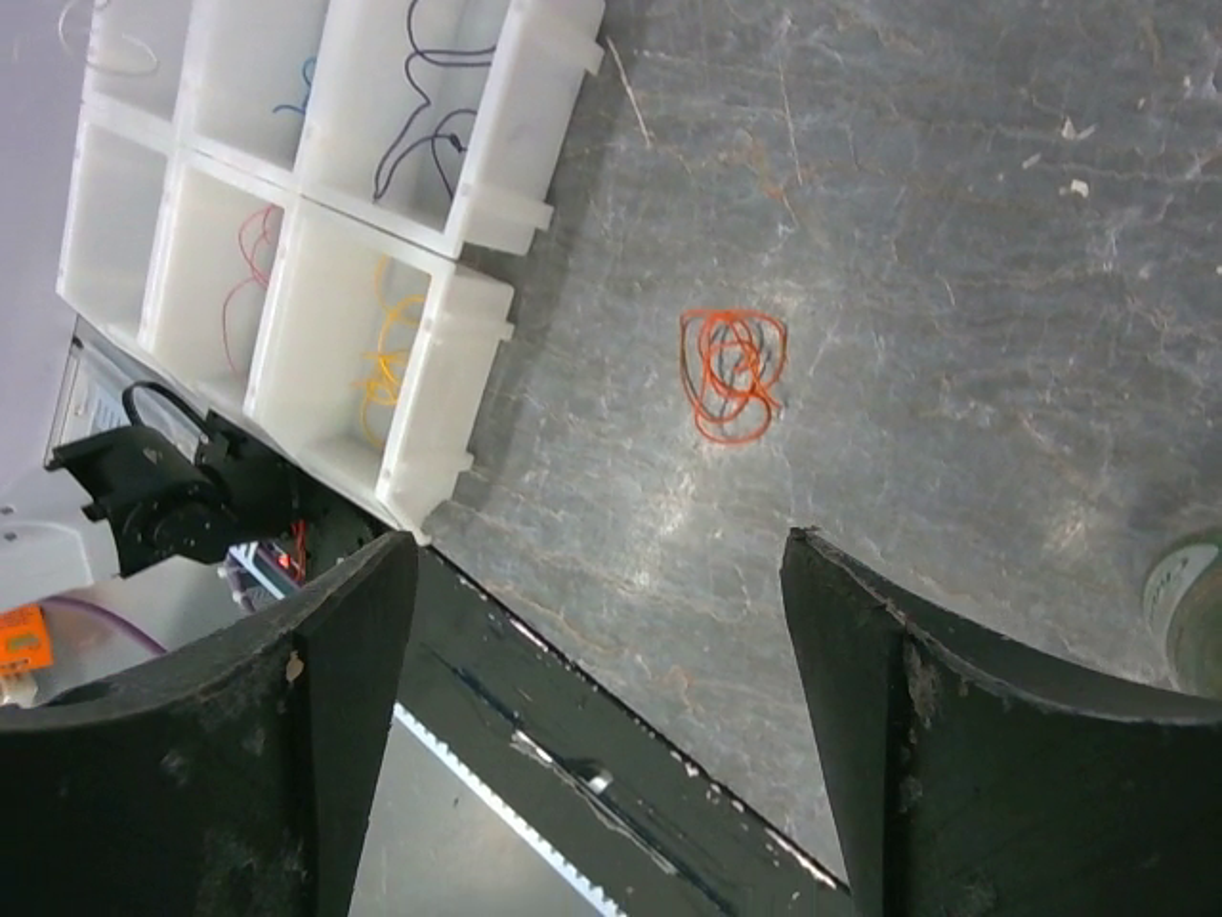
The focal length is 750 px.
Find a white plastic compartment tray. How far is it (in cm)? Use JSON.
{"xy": [506, 109], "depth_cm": 37.3}
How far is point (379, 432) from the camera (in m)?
0.52
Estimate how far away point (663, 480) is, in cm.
42.7
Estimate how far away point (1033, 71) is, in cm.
32.5
